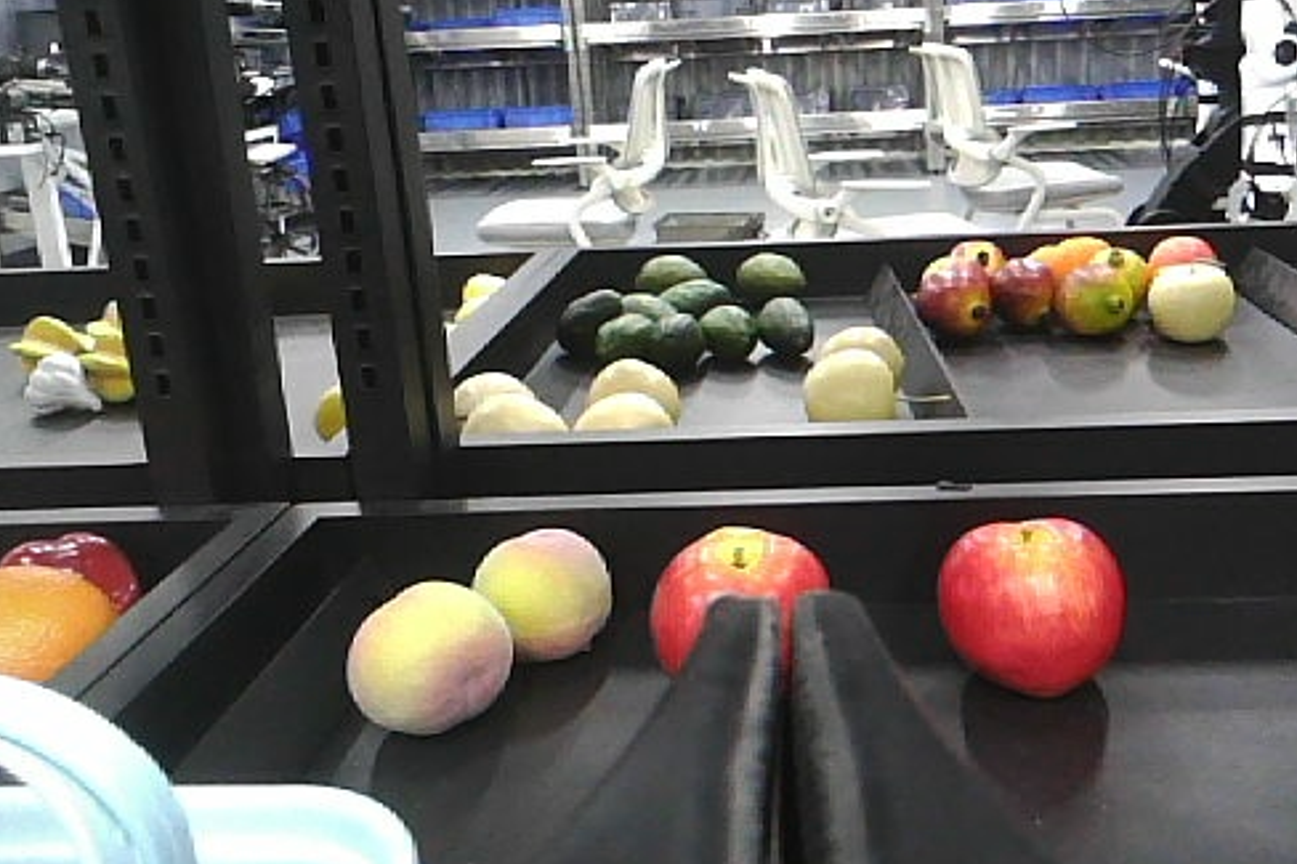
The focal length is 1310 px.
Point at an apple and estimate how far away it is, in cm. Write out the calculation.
Location: (1032, 591)
Endpoints: (939, 607), (1125, 607)
Span in the image = 1125 - 939 = 186 px
Actual span ≈ 9.7 cm
Depth = focal length · actual span / span in the image = 1310 · 9.7 / 186 = 68.3 cm
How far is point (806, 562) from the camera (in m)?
0.70
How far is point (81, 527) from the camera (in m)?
0.84
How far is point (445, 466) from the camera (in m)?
0.90
